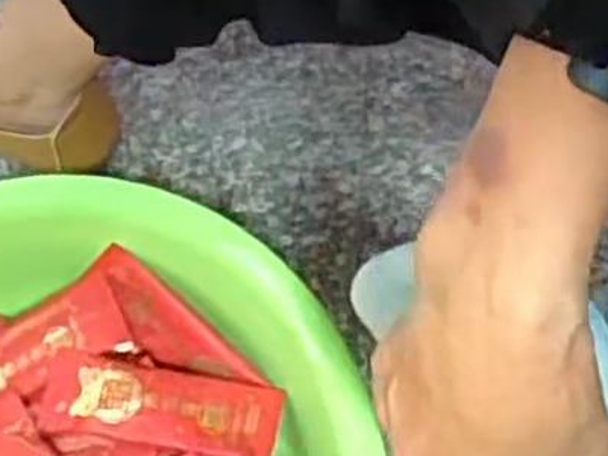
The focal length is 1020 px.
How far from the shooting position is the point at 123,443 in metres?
0.56

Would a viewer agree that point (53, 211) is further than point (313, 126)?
No

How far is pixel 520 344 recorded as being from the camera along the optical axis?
11.14 inches

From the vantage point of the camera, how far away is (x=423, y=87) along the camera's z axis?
677 millimetres

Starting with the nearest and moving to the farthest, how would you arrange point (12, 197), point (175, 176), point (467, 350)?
point (467, 350) < point (12, 197) < point (175, 176)

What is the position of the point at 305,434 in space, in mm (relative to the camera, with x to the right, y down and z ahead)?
(1, 115, 579)

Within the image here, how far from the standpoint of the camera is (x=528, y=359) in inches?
11.19

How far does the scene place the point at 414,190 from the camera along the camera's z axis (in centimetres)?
66.2

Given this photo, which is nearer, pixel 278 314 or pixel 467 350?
pixel 467 350

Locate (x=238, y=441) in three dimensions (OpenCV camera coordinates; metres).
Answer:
(-0.036, 0.119, 0.572)

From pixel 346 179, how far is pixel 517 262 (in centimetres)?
38.8

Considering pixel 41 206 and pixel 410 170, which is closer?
pixel 41 206

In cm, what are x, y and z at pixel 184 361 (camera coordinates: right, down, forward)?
(-7.0, 7.8, 59.5)

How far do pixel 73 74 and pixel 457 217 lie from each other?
0.32m

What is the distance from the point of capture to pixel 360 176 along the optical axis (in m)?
0.66

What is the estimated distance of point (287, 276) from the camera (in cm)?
54.7

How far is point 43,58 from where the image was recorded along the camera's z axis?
21.50 inches

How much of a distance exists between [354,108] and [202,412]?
0.23m

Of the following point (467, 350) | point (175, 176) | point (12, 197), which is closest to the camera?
point (467, 350)

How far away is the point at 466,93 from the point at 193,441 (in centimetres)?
29.1

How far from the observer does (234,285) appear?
568 millimetres

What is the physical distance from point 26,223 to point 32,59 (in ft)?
0.30

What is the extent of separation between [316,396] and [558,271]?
0.30 m
